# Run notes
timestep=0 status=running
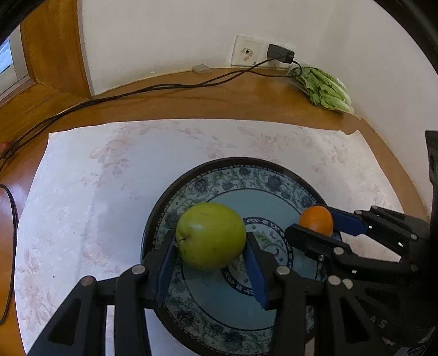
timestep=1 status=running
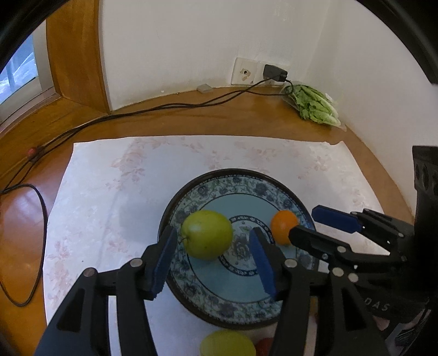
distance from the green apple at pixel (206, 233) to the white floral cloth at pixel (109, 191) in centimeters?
~13.4 cm.
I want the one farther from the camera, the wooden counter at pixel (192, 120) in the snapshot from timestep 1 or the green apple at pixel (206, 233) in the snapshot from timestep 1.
The wooden counter.
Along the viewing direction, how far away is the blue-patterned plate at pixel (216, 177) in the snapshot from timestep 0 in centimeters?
~15.9 cm.
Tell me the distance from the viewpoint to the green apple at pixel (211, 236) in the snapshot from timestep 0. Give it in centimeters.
~9.1 cm.
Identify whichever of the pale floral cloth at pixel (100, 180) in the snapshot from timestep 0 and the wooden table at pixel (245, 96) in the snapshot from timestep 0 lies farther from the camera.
The wooden table.
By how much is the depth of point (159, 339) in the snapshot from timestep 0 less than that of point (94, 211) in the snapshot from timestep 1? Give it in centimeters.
7.7 cm.
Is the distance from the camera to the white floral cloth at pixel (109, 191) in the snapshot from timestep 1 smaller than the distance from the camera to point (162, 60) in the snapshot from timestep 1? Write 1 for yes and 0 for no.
1
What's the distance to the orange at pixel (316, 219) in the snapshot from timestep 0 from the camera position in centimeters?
~12.4 cm.
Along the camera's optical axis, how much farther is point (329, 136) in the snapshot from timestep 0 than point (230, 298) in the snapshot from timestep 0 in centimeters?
~16.7 cm.
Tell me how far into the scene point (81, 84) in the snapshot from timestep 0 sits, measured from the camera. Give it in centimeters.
~20.1 cm.
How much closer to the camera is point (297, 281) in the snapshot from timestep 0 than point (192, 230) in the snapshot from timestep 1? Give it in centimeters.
6.3 cm.
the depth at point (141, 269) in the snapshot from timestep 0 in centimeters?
~7.0 cm.
